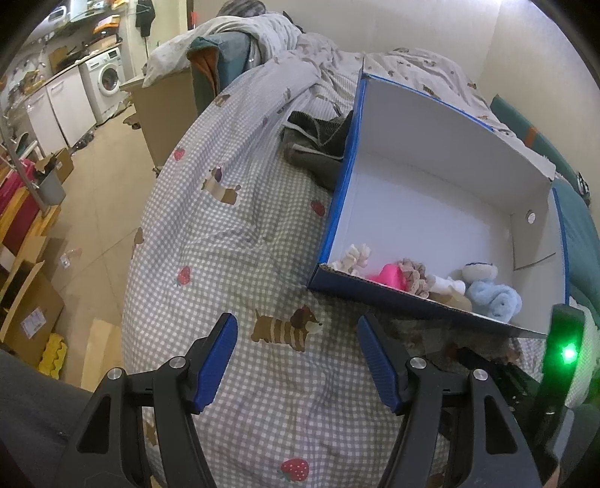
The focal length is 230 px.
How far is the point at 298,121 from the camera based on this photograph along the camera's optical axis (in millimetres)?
364

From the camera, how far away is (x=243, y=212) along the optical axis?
29.1 centimetres

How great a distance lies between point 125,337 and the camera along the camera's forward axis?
19.3cm

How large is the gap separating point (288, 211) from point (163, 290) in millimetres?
183

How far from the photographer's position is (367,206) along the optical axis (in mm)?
284

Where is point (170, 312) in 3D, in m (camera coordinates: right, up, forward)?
(-0.133, -0.059, 0.210)

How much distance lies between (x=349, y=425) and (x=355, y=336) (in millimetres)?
90

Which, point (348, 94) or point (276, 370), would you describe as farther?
point (348, 94)

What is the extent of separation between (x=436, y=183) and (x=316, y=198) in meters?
0.190

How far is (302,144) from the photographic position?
34.2cm

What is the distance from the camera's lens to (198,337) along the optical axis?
0.200m

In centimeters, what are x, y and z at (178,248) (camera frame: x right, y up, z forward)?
(-14.6, 0.9, 25.6)

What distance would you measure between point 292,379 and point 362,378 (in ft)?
0.228

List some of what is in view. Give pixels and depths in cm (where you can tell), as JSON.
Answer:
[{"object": "washing machine", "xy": [107, 77]}, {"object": "bunched duvet", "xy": [270, 41]}, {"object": "wall", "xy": [540, 49]}, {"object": "light blue plush", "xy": [495, 298]}, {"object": "tiled floor", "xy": [101, 195]}, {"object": "dark grey towel", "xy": [315, 146], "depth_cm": 34.5}]

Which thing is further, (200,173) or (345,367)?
(200,173)

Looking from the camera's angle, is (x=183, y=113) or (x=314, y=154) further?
(x=183, y=113)

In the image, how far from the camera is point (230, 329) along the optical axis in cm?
10.6

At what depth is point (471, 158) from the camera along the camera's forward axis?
236 mm
